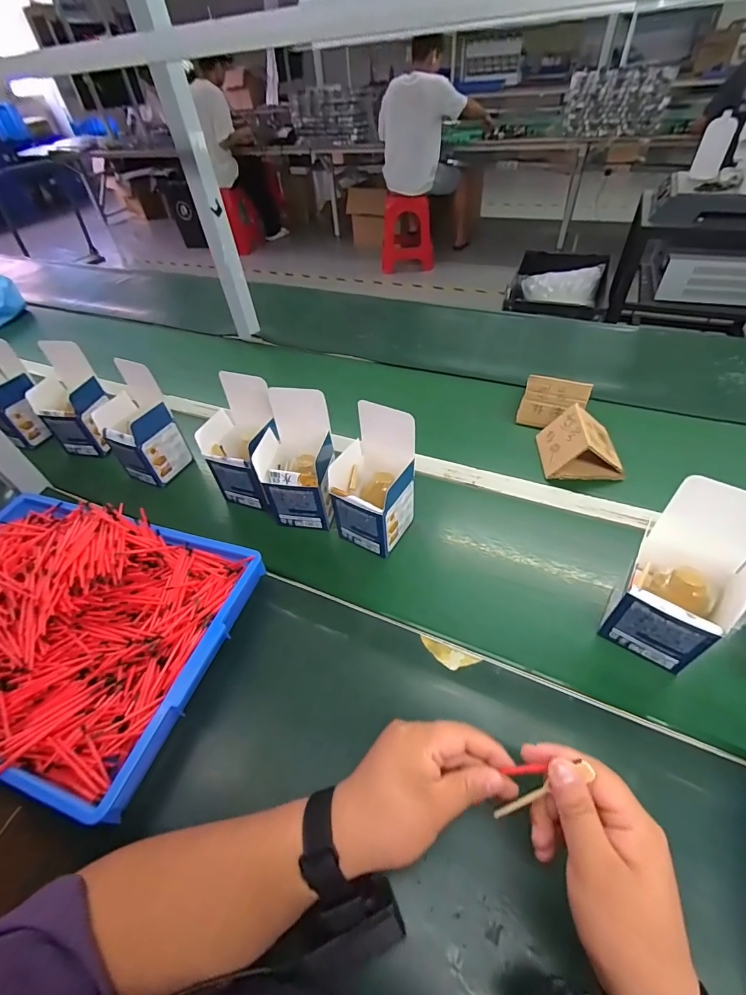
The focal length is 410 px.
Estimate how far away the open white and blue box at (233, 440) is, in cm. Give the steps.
Opposite edges: (237, 373), (229, 502)
True span ≈ 19.1 cm
Span in the image = √((237 − 229)² + (502 − 373)²) = 129 px
Depth = focal length × true span ÷ span in the image = 410 × 19.1 ÷ 129 = 60.7 cm
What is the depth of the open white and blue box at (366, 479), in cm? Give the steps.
Opposite edges: (374, 402), (370, 552)
True span ≈ 19.6 cm
Span in the image = √((374 − 370)² + (552 − 402)²) = 150 px
Depth = focal length × true span ÷ span in the image = 410 × 19.6 ÷ 150 = 53.6 cm
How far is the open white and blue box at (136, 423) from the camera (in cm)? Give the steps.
Opposite edges: (114, 359), (180, 473)
True span ≈ 21.7 cm
Span in the image = √((180 − 114)² + (473 − 359)²) = 132 px
Depth = focal length × true span ÷ span in the image = 410 × 21.7 ÷ 132 = 67.4 cm
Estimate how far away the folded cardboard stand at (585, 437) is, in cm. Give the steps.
Opposite edges: (535, 442), (612, 442)
True span ≈ 11.9 cm
Span in the image = 612 − 535 = 77 px
Depth = focal length × true span ÷ span in the image = 410 × 11.9 ÷ 77 = 63.4 cm
